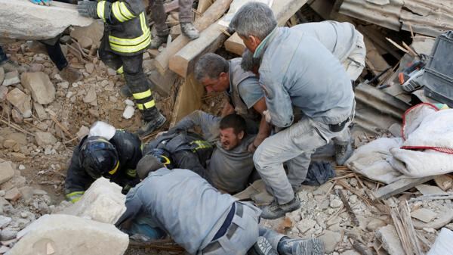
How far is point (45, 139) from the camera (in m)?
4.861
